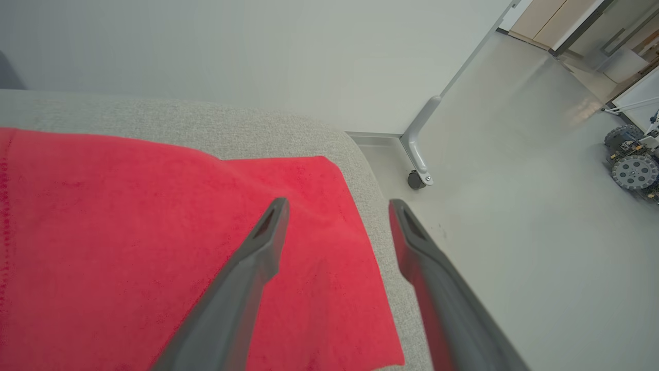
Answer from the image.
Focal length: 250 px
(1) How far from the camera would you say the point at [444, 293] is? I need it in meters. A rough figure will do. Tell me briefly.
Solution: In camera coordinates, the point at [444, 293] has a depth of 0.07 m.
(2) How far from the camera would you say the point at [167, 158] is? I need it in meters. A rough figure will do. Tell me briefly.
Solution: In camera coordinates, the point at [167, 158] has a depth of 0.13 m.
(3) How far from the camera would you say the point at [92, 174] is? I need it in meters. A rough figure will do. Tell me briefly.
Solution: In camera coordinates, the point at [92, 174] has a depth of 0.11 m.
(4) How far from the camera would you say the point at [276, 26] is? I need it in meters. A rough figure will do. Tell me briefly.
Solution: In camera coordinates, the point at [276, 26] has a depth of 0.47 m.
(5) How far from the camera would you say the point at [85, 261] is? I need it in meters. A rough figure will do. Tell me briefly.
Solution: In camera coordinates, the point at [85, 261] has a depth of 0.10 m.
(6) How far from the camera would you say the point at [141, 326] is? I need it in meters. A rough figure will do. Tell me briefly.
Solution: In camera coordinates, the point at [141, 326] has a depth of 0.10 m.
